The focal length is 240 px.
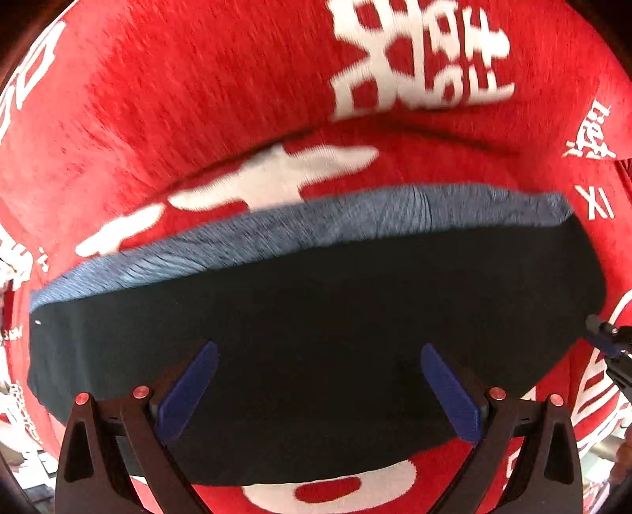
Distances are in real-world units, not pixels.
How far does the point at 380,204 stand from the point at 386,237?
2.4 cm

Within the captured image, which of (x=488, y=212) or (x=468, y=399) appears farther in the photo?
(x=488, y=212)

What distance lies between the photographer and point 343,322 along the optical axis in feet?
0.483

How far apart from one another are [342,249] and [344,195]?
3.8 centimetres

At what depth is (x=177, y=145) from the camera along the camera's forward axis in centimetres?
16.3

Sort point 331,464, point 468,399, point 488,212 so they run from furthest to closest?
point 488,212, point 331,464, point 468,399

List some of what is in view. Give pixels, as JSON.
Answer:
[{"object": "lighter heathered blue-grey band", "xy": [277, 241]}]

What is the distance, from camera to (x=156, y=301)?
0.169m

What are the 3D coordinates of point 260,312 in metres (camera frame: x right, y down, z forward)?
(-0.038, 0.030, 0.155)

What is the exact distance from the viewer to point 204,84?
0.128 meters

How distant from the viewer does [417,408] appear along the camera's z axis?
0.126m

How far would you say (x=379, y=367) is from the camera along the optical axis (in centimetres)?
13.7

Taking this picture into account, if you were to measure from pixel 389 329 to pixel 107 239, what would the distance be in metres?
0.280

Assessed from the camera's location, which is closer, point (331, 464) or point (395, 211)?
point (331, 464)

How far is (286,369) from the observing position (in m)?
0.140

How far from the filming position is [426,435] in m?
0.120

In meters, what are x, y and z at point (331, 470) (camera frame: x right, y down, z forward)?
(0.008, 0.131, 0.117)

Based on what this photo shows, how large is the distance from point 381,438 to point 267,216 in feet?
0.552
